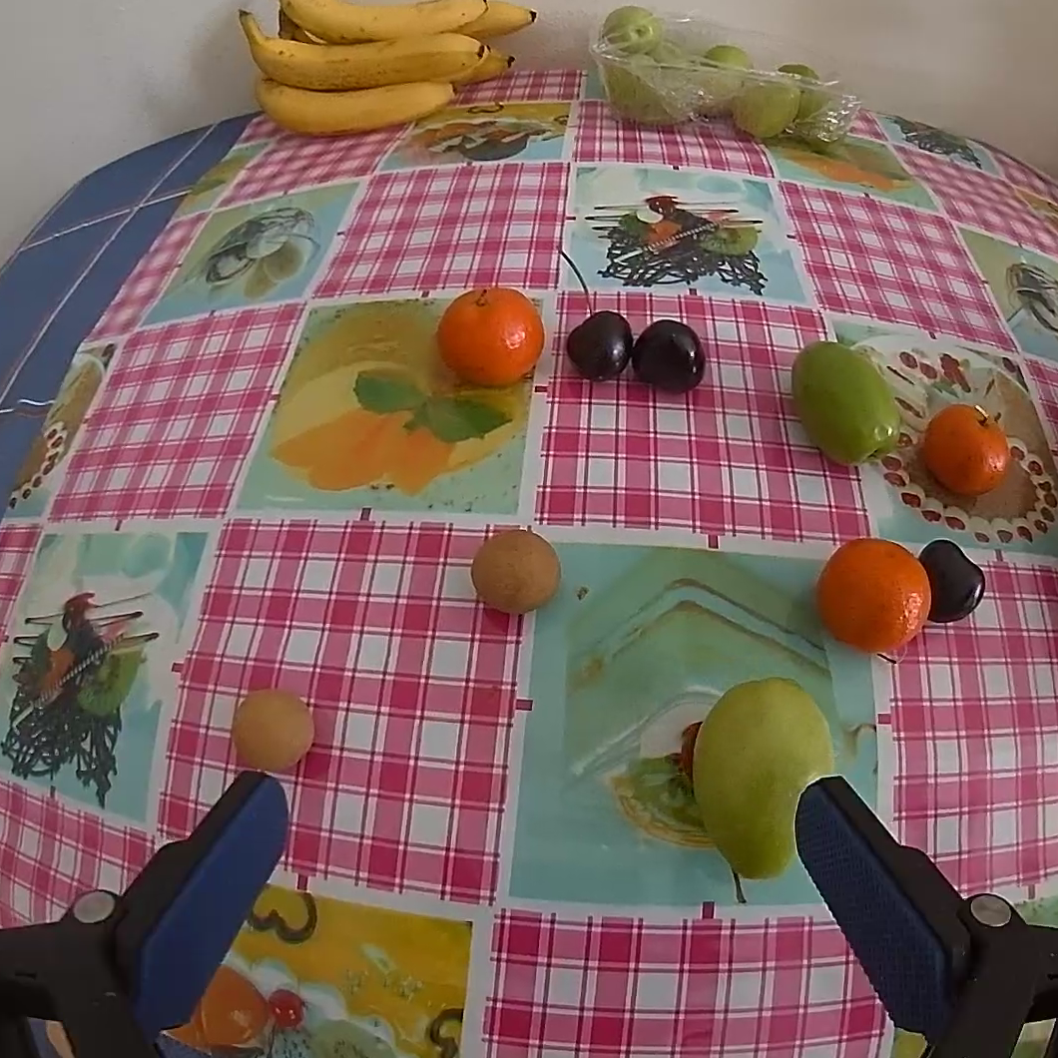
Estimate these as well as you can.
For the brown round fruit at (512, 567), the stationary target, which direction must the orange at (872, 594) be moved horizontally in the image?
Left
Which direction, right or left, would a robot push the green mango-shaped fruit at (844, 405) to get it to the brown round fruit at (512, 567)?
Left
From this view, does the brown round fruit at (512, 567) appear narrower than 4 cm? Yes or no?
Yes
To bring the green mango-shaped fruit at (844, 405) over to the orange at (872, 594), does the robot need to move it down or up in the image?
Down
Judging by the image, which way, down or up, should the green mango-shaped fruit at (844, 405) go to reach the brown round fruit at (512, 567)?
Down
